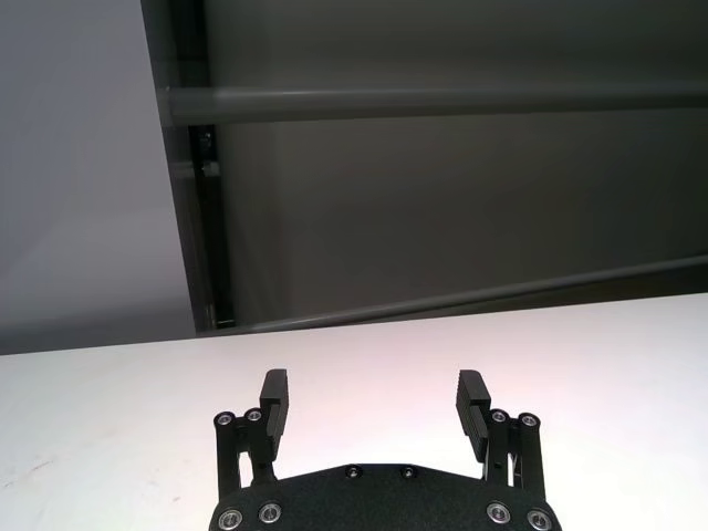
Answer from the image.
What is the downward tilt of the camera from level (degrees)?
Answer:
20°.
